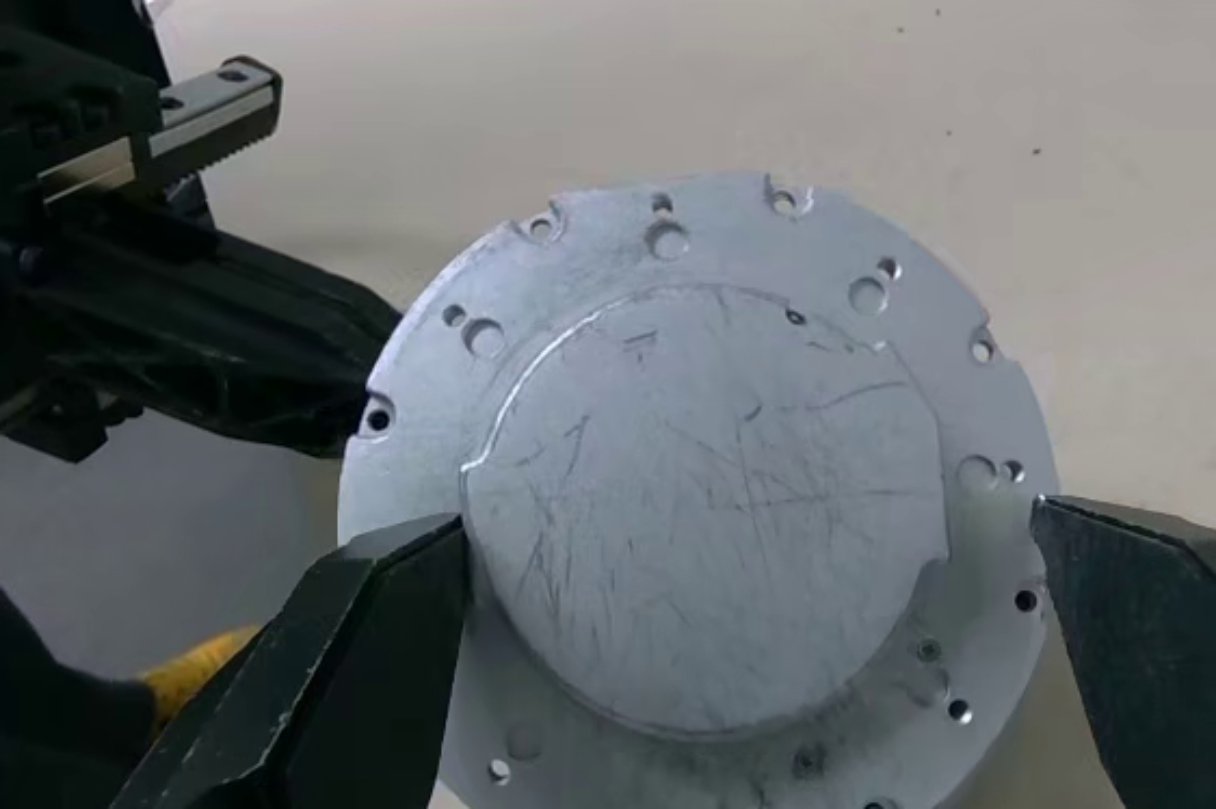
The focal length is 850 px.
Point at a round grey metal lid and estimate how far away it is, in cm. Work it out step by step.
Location: (732, 435)
Edge pixels: (475, 559), (1054, 482)
Span in the image = sqrt((1054 - 475)^2 + (559 - 482)^2) = 584 px
Real span: about 7.0 cm
Depth = focal length * real span / span in the image = 850 * 7.0 / 584 = 10.2 cm
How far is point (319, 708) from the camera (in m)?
0.06
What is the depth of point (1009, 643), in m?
0.10
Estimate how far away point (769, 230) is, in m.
0.10
